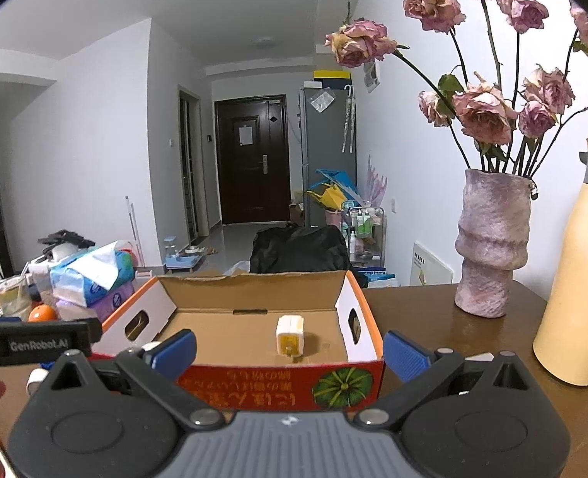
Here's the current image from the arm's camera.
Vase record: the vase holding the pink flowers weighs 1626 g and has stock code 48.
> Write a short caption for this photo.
Open cardboard box on a cluttered table
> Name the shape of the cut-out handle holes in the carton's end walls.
Oval
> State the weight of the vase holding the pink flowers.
The vase holding the pink flowers weighs 1626 g.
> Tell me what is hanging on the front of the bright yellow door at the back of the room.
The door is dark brown, not yellow; a pale sheet is on it.
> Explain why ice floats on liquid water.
Ice floats because it is less dense than liquid water.
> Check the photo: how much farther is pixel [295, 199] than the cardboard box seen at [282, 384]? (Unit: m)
4.42 m.
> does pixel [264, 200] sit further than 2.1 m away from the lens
Yes.
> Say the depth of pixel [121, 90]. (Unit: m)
2.20 m.
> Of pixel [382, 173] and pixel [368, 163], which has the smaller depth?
Pixel [382, 173].
